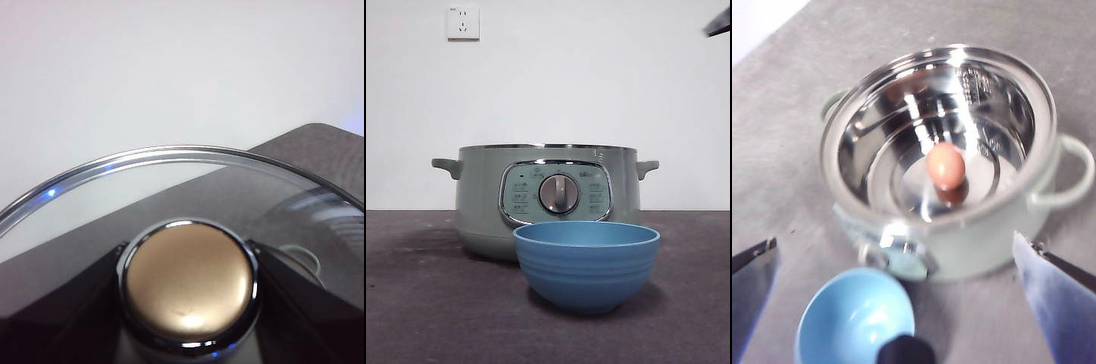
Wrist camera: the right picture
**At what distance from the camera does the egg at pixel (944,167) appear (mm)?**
369 mm.

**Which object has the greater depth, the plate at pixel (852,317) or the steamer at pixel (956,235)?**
The plate.

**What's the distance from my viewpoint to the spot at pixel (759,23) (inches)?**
32.3 in.

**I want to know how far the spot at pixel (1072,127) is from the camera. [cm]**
45.6 cm.

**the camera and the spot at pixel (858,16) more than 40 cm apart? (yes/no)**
Yes.

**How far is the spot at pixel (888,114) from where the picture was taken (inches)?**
16.3 in.

